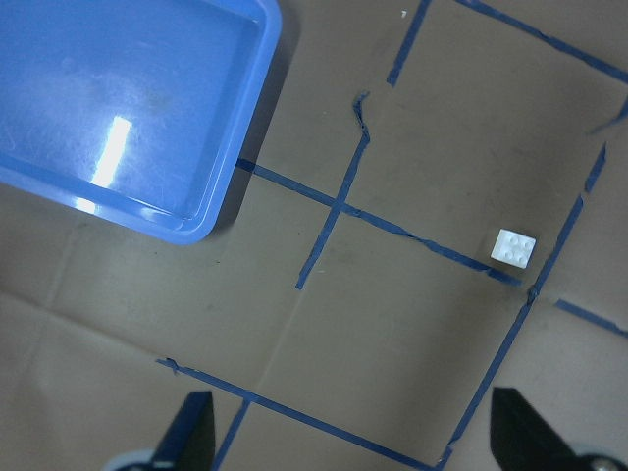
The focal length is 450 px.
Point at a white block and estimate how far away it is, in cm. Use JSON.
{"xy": [513, 247], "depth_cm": 47.3}
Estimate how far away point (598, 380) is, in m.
0.516
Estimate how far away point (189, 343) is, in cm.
50.8
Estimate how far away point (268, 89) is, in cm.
46.8
